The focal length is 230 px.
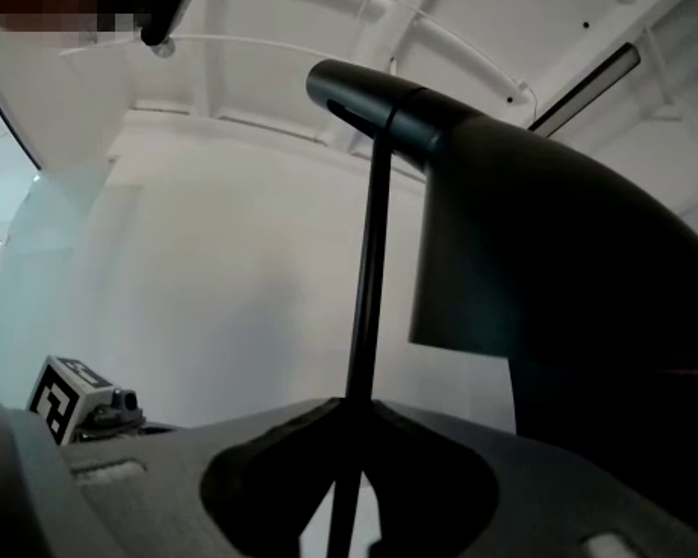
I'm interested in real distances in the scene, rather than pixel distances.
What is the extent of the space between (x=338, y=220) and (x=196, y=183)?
4.242 feet

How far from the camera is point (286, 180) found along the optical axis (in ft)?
6.545

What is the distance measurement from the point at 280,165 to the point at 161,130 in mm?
1424

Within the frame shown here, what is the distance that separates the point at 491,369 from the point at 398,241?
60.50 inches

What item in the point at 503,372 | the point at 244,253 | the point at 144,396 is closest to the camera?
the point at 144,396

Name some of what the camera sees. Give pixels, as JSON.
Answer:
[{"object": "black metal table lamp", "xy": [529, 256]}]

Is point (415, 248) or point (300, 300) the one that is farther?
point (415, 248)

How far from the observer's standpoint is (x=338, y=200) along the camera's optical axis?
6.856 feet

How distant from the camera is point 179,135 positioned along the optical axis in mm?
1819

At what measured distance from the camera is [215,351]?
1278 mm

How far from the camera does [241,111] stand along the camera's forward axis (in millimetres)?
2010

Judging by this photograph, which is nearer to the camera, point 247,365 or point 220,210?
point 247,365

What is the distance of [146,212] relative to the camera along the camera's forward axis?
4.763ft

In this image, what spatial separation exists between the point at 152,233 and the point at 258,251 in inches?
33.83

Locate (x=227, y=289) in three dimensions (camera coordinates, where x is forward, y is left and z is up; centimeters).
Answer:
(145.4, 82.6, -6.7)

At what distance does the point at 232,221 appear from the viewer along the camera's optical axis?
65.52 inches

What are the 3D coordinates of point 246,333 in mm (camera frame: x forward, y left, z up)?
(1381, 667, -349)

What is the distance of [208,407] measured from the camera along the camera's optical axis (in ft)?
3.711
